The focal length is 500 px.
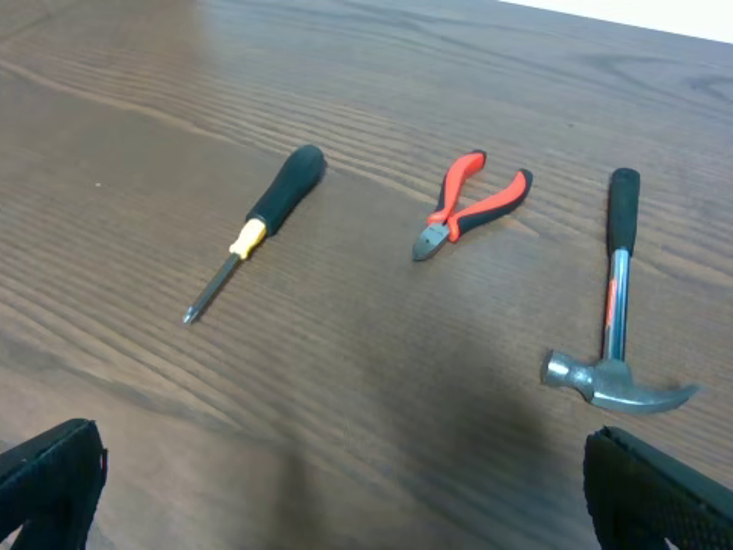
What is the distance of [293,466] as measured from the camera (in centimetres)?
21.4

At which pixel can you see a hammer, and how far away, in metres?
(617, 298), 0.271 metres

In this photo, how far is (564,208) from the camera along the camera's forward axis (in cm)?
32.8

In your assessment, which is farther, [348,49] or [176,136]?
[348,49]

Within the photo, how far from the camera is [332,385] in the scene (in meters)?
0.240

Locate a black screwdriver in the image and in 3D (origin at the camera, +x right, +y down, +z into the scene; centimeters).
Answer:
(255, 229), at (-6.5, -2.6, 28.8)

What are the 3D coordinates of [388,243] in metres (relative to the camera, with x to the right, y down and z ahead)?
(0.013, -0.019, 0.302)

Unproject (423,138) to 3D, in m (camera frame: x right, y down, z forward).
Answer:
(0.043, -0.103, 0.375)

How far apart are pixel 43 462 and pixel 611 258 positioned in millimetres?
292

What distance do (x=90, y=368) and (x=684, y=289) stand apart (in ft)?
1.061

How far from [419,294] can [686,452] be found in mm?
143

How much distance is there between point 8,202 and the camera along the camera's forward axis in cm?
31.6

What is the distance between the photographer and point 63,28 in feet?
1.590

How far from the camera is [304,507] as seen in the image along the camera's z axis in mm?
204

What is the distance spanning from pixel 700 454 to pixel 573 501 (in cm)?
6.6

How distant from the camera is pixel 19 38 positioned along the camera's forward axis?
467 millimetres

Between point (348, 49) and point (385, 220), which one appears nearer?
point (385, 220)

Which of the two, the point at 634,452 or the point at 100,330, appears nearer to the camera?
the point at 634,452

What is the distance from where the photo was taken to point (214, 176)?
0.338 m
